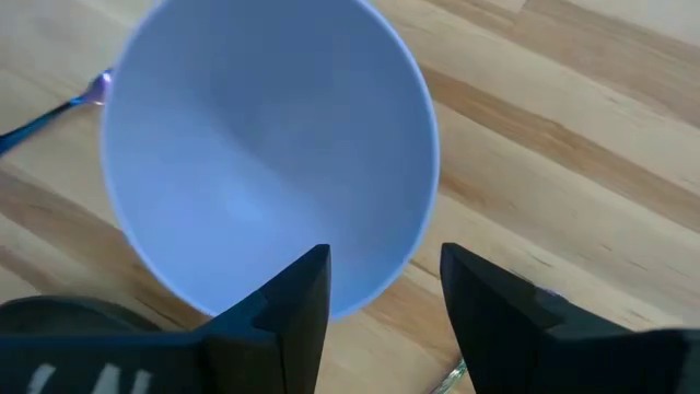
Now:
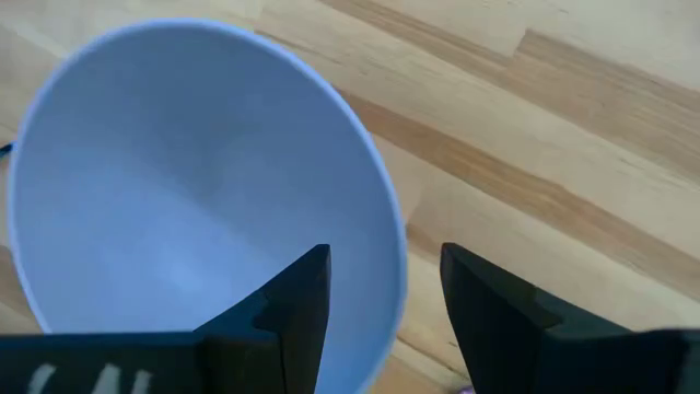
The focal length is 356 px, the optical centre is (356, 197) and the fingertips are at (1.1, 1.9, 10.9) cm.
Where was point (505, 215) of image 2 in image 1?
[513, 151]
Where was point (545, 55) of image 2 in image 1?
[546, 10]
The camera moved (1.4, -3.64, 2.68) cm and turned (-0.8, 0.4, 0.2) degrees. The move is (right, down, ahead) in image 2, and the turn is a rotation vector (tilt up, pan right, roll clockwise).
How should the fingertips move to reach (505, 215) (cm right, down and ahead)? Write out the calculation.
In image 1: (513, 151)
Lens distortion: small
With the camera's turn undone = (513, 151) rotated by (0.8, -0.4, -0.2) degrees = (510, 146)
Disparity in y = 146 - 215 = -69 px
Pixels from centre = 146 - 197 = -51 px
Depth = (focal length * move down - pixels from centre * move ahead) / disparity = (356 * (-3.64) - (-51) * 2.68) / (-69) = (-1295.84 - (-136.68)) / (-69) = -1159.16 / (-69) = 16.8 cm
Right of the camera = (x - centre x) * depth / focal length = (505 - 356) * 16.8 / 356 = 7.0 cm
Down from the camera = (y - centre y) * depth / focal length = (215 - 197) * 16.8 / 356 = 0.8 cm
Offset = (right, down, depth) - fingertips = (7.0, 0.8, 16.8) - (1.1, 1.9, 10.9) = (5.9, -1.1, 5.9) cm
Is that point where the fingertips would close? no
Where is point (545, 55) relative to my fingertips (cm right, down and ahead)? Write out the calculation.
In image 1: (546, 10)
Lens distortion: small
With the camera's turn undone = (546, 10) rotated by (0.8, -0.4, -0.2) degrees = (544, 4)
Disparity in y = 4 - 55 = -51 px
Pixels from centre = 4 - 197 = -193 px
Depth = (focal length * move down - pixels from centre * move ahead) / disparity = (356 * (-3.64) - (-193) * 2.68) / (-51) = (-1295.84 - (-517.24)) / (-51) = -778.6 / (-51) = 15.3 cm
Right of the camera = (x - centre x) * depth / focal length = (545 - 356) * 15.3 / 356 = 8.1 cm
Down from the camera = (y - centre y) * depth / focal length = (55 - 197) * 15.3 / 356 = -6.1 cm
Offset = (right, down, depth) - fingertips = (8.1, -6.1, 15.3) - (1.1, 1.9, 10.9) = (7.0, -8.0, 4.4) cm
Is that point where the fingertips would close? no
